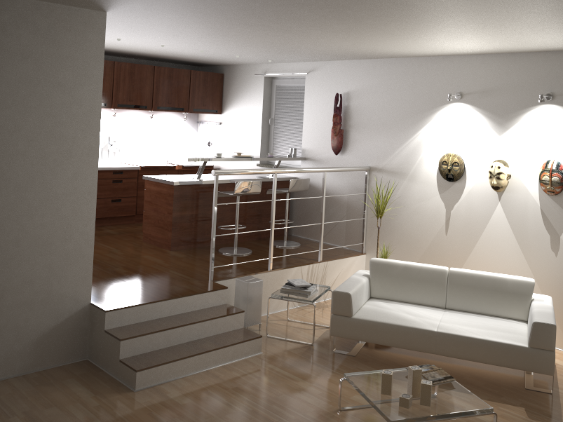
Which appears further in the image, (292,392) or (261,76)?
(261,76)

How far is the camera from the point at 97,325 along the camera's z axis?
5096 millimetres

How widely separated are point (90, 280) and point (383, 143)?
370 cm

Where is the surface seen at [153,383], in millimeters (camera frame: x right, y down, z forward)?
(-940, 1250, 4786)

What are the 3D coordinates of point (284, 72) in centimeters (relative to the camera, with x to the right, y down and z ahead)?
(4, -192, 837)

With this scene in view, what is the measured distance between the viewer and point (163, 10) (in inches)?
179

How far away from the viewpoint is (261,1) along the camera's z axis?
3980 millimetres

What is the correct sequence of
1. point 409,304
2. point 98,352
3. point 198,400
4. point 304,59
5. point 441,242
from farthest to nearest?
point 304,59, point 441,242, point 409,304, point 98,352, point 198,400

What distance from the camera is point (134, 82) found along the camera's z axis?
834 cm

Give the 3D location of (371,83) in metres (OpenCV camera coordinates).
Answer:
(1.09, -1.54, 7.27)

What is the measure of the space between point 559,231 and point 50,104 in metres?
4.63

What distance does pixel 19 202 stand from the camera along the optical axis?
463 centimetres

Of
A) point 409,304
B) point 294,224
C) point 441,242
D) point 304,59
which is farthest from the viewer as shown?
point 294,224

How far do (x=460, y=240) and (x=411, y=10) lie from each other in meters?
3.21

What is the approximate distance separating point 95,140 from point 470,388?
3544 mm

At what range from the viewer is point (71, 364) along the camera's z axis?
201 inches

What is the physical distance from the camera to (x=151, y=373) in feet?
15.6

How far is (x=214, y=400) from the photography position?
4604mm

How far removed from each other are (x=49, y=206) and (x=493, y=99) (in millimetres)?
4316

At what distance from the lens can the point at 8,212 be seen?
15.0 ft

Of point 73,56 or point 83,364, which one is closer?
point 73,56

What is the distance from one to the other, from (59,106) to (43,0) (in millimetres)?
802

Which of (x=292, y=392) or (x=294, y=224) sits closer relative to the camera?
(x=292, y=392)
